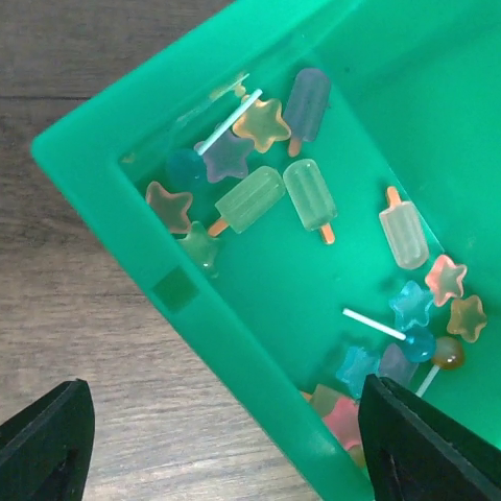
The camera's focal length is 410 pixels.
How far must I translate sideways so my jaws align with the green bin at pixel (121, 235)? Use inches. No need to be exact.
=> 1 left
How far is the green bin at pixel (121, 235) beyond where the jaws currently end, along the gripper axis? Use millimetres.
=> 13
